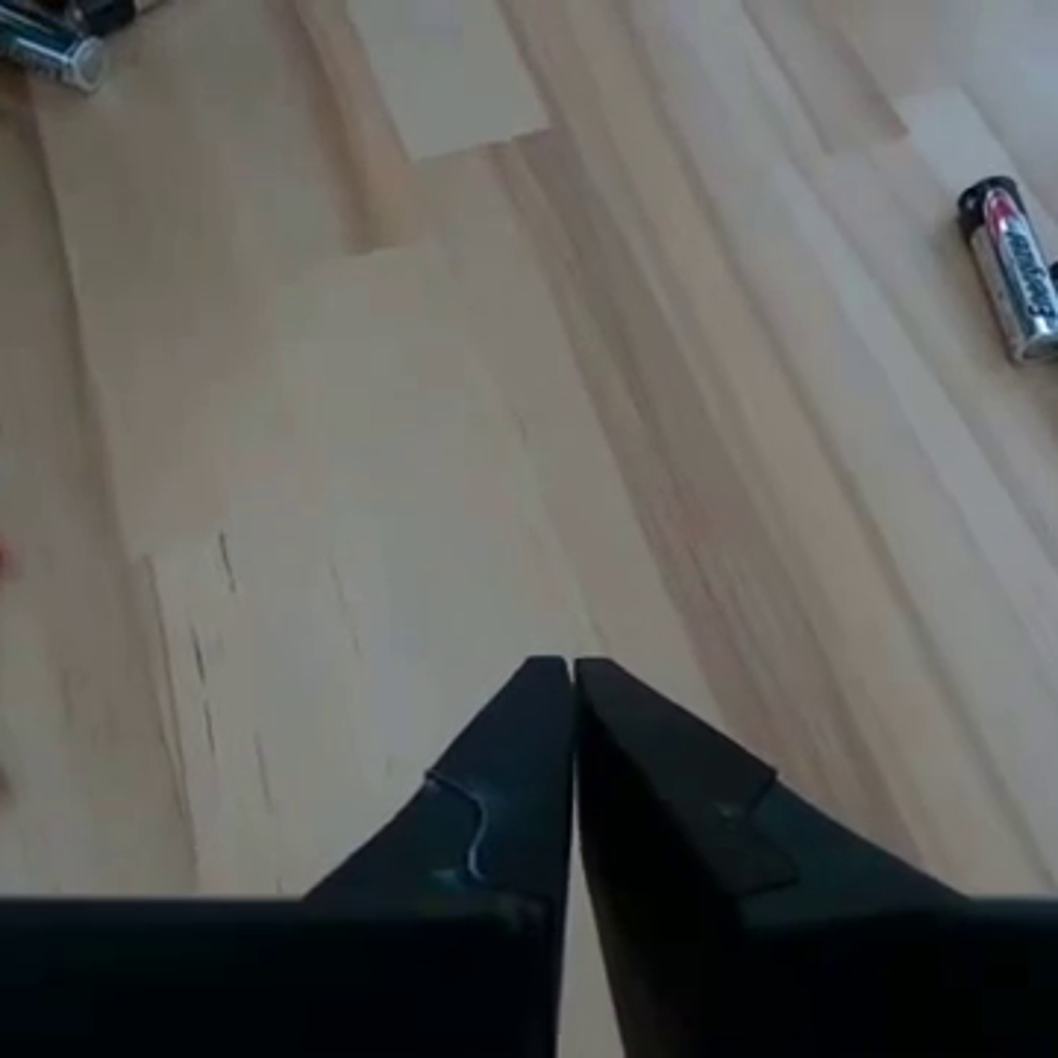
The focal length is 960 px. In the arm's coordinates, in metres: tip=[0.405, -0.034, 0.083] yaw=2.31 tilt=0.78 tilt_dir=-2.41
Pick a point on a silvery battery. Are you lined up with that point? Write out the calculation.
Silvery battery: pixel (997, 224)
Going straight down, the gripper lands at: (524, 809)
Error right in the image ≈ 0.122 m
Error up in the image ≈ 0.142 m
Image right, in the arm's axes = (cos(yaw), sin(yaw)) = (cos(2.31), sin(2.31)) = (-0.674, 0.739)
Image up, in the arm's axes = (-sin(yaw), cos(yaw)) = (-0.739, -0.674)
Move = error right × image right + error up × image up = 0.122 × (-0.674, 0.739) + 0.142 × (-0.739, -0.674) = (-0.187, -0.006) m
Target = tip + move = (0.405, -0.034) + (-0.187, -0.006) = (0.218, -0.040) m
Length of the move = √((-0.187)² + (-0.006)²) = 0.187 m
Lined up (within 0.02 m)? 0.187 ≥ 0.02, so no
